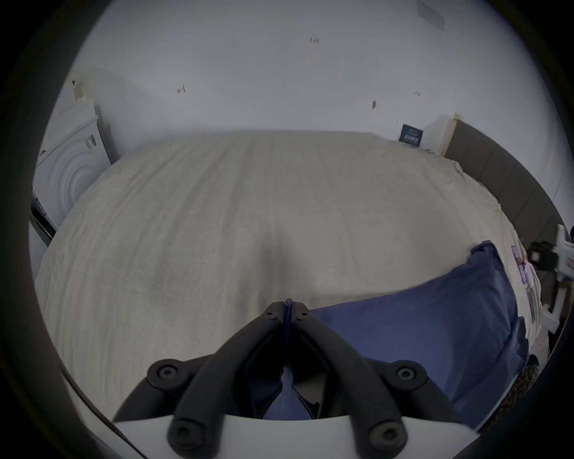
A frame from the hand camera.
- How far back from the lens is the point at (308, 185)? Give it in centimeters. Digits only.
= 35.8
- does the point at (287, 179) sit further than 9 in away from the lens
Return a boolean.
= true
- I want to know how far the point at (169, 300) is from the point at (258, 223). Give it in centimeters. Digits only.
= 18.2
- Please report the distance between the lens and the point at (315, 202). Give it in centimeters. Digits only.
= 31.8
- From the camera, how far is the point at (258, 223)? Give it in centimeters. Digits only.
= 27.6
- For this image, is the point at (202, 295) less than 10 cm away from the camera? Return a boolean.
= false
